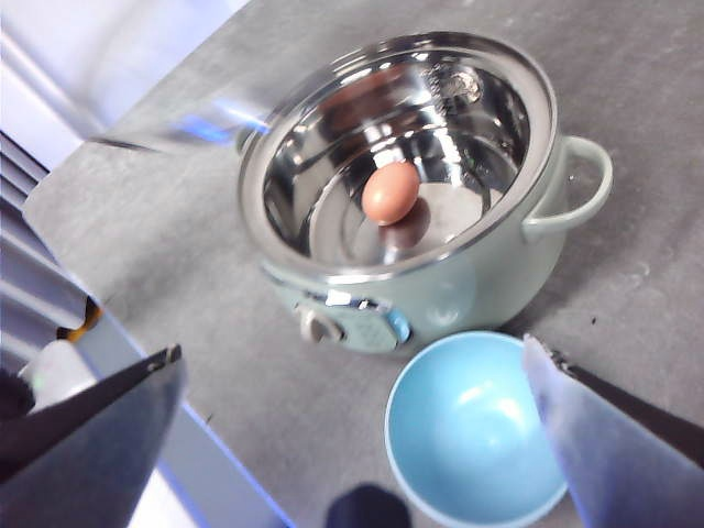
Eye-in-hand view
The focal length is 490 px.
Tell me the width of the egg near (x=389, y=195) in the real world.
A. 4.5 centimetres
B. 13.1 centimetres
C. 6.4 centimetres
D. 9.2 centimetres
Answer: A
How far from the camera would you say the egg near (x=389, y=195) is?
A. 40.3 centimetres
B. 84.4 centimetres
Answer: A
